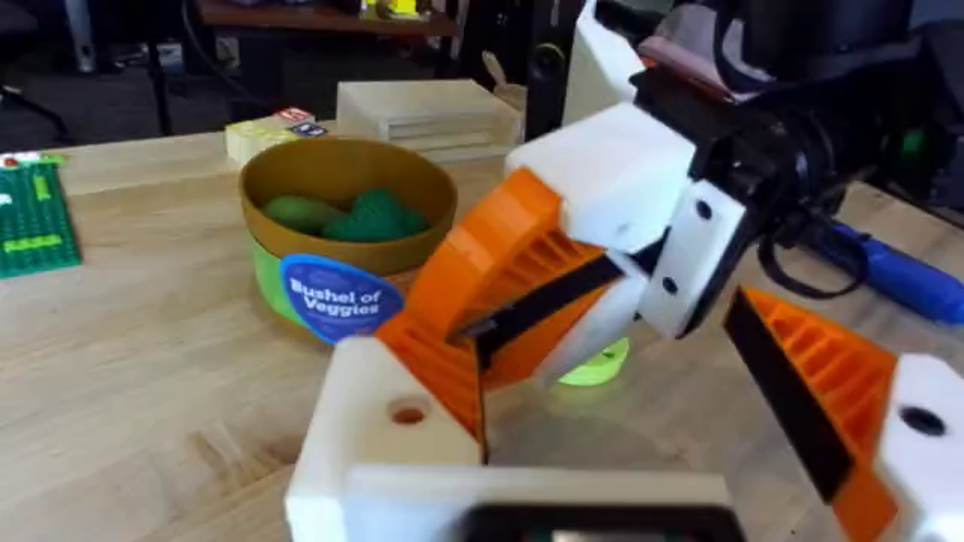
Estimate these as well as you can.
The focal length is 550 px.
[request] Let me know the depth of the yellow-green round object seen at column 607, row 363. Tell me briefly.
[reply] About 38.6 centimetres from the camera.
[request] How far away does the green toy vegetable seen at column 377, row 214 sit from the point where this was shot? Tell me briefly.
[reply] The camera is 33.4 centimetres from the green toy vegetable seen at column 377, row 214.
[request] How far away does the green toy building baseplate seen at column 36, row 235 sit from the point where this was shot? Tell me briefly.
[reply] Looks like 41.0 centimetres.
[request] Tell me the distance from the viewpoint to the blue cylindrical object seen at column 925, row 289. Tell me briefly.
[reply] 54.4 centimetres, roughly.
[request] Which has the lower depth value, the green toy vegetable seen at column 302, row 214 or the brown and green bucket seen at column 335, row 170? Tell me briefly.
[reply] Going with the green toy vegetable.
